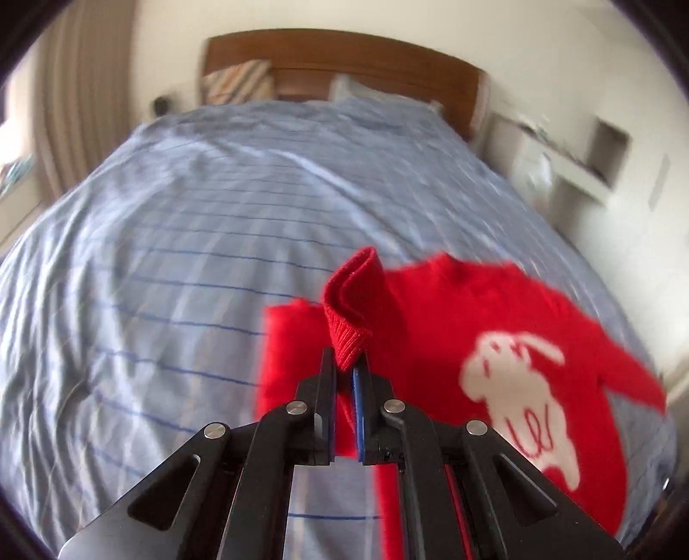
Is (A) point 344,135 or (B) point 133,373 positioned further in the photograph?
(A) point 344,135

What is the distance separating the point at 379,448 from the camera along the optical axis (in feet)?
0.195

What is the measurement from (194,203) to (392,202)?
36.9cm

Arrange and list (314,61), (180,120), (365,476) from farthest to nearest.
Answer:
(314,61), (180,120), (365,476)

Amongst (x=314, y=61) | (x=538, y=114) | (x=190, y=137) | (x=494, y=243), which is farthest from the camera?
(x=538, y=114)

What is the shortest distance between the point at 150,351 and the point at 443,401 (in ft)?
0.926

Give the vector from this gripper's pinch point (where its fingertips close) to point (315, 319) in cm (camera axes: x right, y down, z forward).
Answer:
(-2.3, -0.4, 10.6)

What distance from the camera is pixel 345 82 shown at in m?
1.102

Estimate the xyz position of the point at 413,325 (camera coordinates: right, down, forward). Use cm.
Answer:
(7.9, 4.3, 28.1)

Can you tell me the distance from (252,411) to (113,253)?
30.4 centimetres

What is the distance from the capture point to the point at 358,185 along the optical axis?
0.528m

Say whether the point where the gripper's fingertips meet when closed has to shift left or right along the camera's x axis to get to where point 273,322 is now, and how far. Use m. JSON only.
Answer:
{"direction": "left", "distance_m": 0.061}

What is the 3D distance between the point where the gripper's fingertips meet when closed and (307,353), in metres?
0.091

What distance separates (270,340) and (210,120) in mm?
992

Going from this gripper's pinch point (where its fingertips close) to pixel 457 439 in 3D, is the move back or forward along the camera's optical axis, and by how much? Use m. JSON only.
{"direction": "back", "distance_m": 0.070}

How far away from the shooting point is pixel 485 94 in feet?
3.913

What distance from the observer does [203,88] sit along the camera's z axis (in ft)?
3.671

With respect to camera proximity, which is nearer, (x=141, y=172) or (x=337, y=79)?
(x=141, y=172)

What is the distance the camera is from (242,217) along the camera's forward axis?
39.0 cm

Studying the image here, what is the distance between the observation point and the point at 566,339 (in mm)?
284

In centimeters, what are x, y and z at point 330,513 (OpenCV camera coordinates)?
(-0.7, 16.5, 14.0)

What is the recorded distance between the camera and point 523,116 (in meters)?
1.253

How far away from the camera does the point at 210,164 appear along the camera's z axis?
55.5 cm

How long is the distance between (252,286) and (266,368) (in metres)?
0.106

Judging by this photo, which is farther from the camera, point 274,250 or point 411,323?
point 274,250

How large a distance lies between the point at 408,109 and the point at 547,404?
4.633 feet

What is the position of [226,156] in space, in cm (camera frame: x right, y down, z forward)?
(-30.3, -34.3, 60.2)
